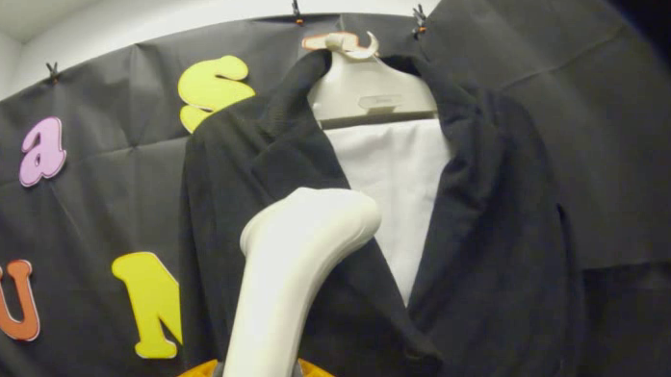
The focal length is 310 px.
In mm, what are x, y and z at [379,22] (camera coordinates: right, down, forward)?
(170, -581, 803)

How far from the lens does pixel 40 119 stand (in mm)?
595

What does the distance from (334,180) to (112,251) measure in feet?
2.075

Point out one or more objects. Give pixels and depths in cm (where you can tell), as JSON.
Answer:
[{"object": "garment steamer", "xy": [277, 312], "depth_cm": 12.4}, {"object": "dark jacket", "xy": [493, 273], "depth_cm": 24.1}, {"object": "hanger", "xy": [368, 95]}]

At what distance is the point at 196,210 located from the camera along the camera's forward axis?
283 mm

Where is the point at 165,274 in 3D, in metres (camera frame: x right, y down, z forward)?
(-0.368, 0.210, 0.578)

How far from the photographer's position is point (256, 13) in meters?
0.771

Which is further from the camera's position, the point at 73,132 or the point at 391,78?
the point at 73,132

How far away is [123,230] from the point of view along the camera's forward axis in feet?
1.934

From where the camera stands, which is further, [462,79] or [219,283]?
[462,79]

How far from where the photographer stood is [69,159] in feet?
1.955

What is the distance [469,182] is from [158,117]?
2.299 feet

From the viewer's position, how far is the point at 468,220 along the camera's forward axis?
240 mm

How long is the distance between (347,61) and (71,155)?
2.455 ft

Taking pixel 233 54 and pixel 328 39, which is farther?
pixel 233 54

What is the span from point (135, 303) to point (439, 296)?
0.662 m

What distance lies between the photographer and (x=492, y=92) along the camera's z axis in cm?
31.8

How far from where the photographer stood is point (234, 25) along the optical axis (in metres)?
0.742
